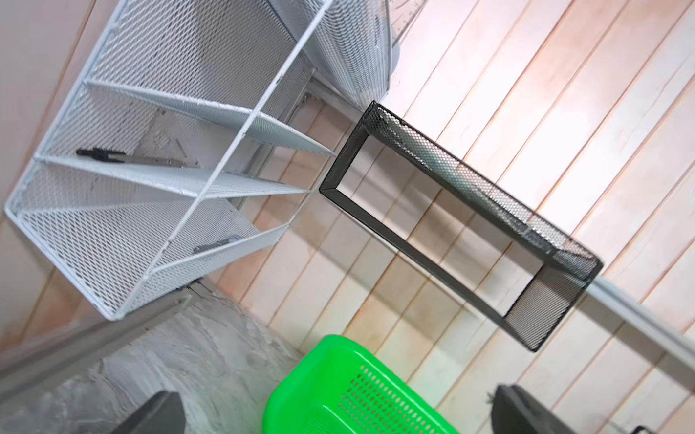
(1) Let me know the depth of the surface at <72, 117>. Reply in plain English.
Solution: Its depth is about 248 mm.
(2) Which is the more distant of the surface at <98, 284> and the surface at <319, 402>? Reply in plain English.
Solution: Farther: the surface at <319, 402>
(3) what is distance of the surface at <536, 379> to the camera
Reply in plain English.
Solution: Somewhere near 554 mm.
(4) Distance from the surface at <489, 52> to the surface at <26, 221>? Reply in plain English.
Solution: Looks like 612 mm.
(5) How much distance lies between the surface at <536, 379> and the surface at <319, 402>, point to point? Reply in plain English.
Solution: Approximately 359 mm.
(6) From the camera's point of view, which is nearer: the surface at <26, 221> or the surface at <669, 28>? Reply in plain English.
Solution: The surface at <26, 221>, it seems.
(7) Report the depth value at the surface at <489, 52>. Reply in plain English.
Solution: I'd say 529 mm.
(8) Measure the straight-line distance from the surface at <669, 28> to the surface at <98, 284>. Reply in plain English.
Solution: approx 786 mm
